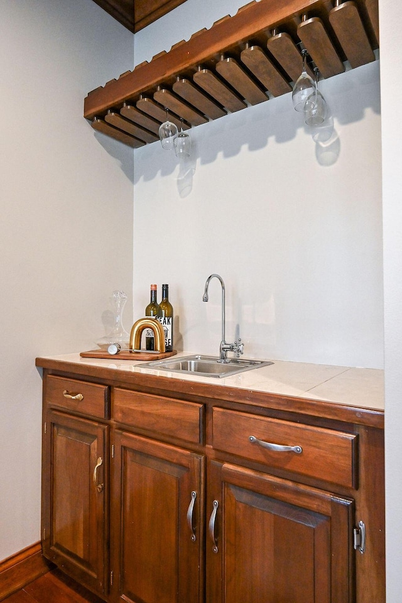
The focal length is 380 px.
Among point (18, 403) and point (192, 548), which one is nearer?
point (192, 548)

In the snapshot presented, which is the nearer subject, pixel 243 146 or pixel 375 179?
pixel 375 179

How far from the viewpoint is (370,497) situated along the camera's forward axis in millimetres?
862

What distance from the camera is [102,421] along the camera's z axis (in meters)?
1.46

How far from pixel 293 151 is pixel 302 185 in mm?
159

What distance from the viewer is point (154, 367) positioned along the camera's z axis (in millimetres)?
1466

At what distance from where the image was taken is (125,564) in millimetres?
1350

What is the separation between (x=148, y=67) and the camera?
1653mm

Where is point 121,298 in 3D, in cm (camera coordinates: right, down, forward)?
(-43, -2, 205)

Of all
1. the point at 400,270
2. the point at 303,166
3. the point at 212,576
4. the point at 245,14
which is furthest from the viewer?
the point at 303,166

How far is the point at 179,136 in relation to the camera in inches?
69.8

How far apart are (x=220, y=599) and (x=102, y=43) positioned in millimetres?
2535

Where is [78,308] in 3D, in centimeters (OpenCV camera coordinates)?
(-61, 4, 191)

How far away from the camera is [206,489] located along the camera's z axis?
3.75ft

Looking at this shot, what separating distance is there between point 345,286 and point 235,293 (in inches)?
19.9

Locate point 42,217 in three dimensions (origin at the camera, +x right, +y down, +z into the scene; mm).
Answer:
(-733, -388, 1755)

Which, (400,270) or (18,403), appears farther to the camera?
(18,403)

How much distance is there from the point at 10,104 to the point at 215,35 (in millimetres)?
911

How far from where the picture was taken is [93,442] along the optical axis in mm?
1479

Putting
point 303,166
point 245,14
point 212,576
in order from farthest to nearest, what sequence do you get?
1. point 303,166
2. point 245,14
3. point 212,576

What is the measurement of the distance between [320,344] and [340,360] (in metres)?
0.10

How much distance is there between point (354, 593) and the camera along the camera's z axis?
887 mm

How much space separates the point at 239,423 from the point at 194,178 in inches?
52.1
